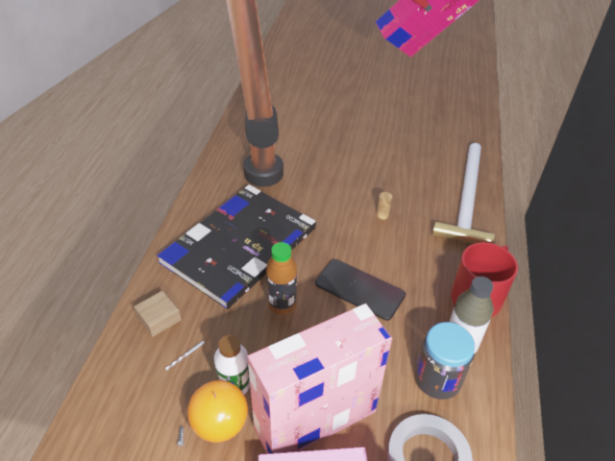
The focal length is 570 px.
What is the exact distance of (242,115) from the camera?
4.513 feet

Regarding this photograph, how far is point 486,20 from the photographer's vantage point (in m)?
1.763

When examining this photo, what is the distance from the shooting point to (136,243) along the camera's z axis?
2321 millimetres

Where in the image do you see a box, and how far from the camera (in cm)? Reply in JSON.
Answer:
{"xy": [318, 380], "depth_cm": 68.7}

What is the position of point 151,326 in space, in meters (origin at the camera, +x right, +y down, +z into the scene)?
(-0.248, 0.152, 0.910)

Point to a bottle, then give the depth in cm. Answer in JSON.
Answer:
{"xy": [475, 308], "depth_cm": 82.7}

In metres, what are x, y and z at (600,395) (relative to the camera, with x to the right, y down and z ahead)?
(0.722, 0.406, 1.415)

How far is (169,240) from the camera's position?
3.548ft

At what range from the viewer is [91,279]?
7.171 feet

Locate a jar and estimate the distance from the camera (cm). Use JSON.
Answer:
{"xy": [444, 360], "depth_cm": 79.1}

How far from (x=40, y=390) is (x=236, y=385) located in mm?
1306

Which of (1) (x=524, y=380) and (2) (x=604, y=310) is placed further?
(1) (x=524, y=380)

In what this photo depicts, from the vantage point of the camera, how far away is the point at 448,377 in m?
0.812

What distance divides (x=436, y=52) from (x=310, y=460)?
124.6 cm

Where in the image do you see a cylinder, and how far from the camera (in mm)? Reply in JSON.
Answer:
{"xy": [383, 206], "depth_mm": 1109}

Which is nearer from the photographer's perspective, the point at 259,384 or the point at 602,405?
the point at 259,384

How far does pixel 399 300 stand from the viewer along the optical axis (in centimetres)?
98.3

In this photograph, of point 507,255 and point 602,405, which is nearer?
point 507,255

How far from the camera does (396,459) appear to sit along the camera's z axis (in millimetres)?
773

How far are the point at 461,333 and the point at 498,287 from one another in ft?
0.444

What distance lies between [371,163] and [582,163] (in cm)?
93.6
